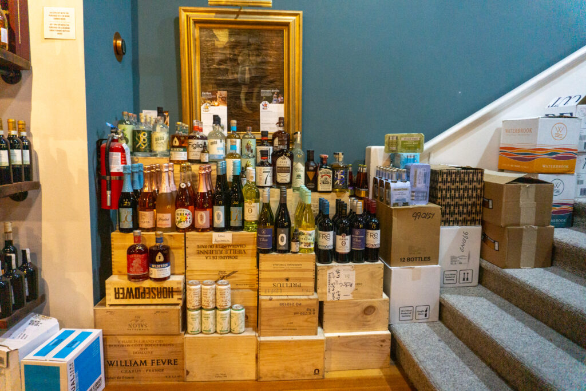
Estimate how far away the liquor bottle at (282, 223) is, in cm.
211.7
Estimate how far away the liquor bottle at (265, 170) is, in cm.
228.3
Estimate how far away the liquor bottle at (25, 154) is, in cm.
176.1
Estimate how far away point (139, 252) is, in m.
1.980
